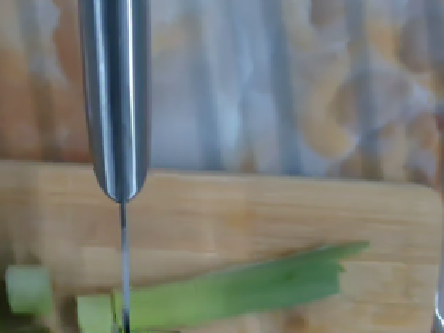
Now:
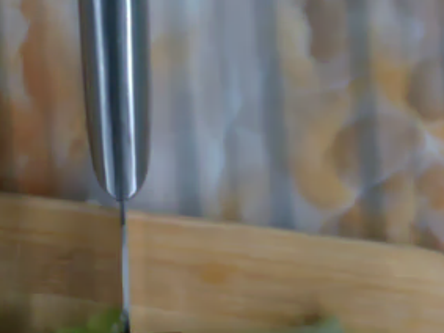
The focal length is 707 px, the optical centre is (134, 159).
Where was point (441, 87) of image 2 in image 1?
[426, 42]
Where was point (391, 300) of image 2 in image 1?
[388, 231]
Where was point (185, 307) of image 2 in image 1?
[214, 249]
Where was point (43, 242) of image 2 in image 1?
[89, 204]
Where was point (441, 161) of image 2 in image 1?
[428, 107]
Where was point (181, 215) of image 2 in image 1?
[206, 171]
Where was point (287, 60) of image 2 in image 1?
[291, 28]
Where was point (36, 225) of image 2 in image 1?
[82, 189]
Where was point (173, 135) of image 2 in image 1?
[193, 102]
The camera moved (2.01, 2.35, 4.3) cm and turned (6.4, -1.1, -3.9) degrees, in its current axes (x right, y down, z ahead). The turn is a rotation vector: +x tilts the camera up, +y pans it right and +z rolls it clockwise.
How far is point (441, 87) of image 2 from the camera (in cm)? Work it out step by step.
Same point in image 1: (426, 42)
Lens distortion: small
Without the rotation = (426, 42) rotated by (-6.4, 1.1, 3.9) degrees = (443, 142)
Disparity in y = 142 - 87 = 55 px
Pixels from centre = 142 - 159 = -17 px
Depth = (focal length * move down - pixels from centre * move ahead) / disparity = (707 * 2.35 - (-17) * 4.3) / 55 = (1661.45 - (-73.1)) / 55 = 1734.55 / 55 = 31.5 cm
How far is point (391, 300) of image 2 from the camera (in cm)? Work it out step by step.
Same point in image 1: (388, 231)
Lens distortion: small
Without the rotation = (388, 231) rotated by (-6.4, 1.1, 3.9) degrees = (400, 331)
Disparity in y = 331 - 300 = 31 px
Pixels from centre = 331 - 159 = 172 px
Depth = (focal length * move down - pixels from centre * move ahead) / disparity = (707 * 2.35 - 172 * 4.3) / 31 = (1661.45 - 739.6) / 31 = 921.85 / 31 = 29.7 cm
